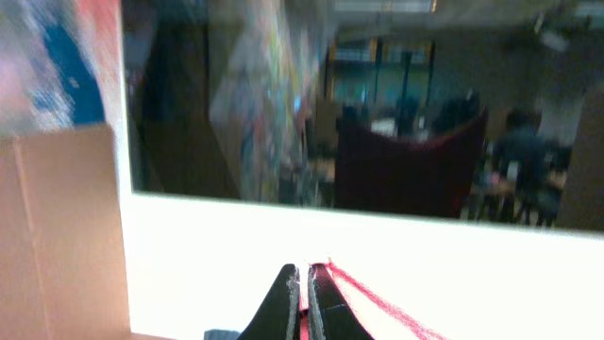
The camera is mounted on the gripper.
<question>How far into the scene is the spot at pixel <555, 299>, counting from the camera? (Unit: centimeters) Tell me briefly.</question>
<answer>Maybe 66.5 cm.</answer>
<question>distance from camera to the spot at pixel <377, 230>? (Unit: centimeters) Tell me briefly.</question>
<answer>It's 69.3 cm away.</answer>
<question>How far does the spot at pixel <183, 202> lie from the point of view of this shot? (Unit: centimeters) Tell me briefly.</question>
<answer>It's about 74.9 cm away.</answer>
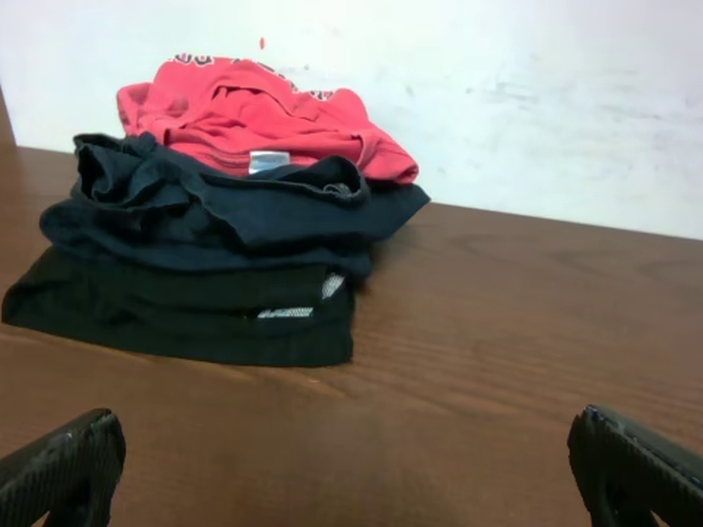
<question>How far into the scene is the spot at pixel <396, 296>, counting from the camera? (Unit: centimeters) Tell me briefly.</question>
<answer>Maybe 43.4 cm.</answer>
<question>distance from camera to the spot at pixel <239, 128>? (Unit: centimeters) Tell me briefly.</question>
<answer>It's 40.1 cm away.</answer>
<question>How far does the spot at pixel <361, 338> lie from the point of view of this shot? (Unit: centimeters) Tell me briefly.</question>
<answer>It's about 38.0 cm away.</answer>
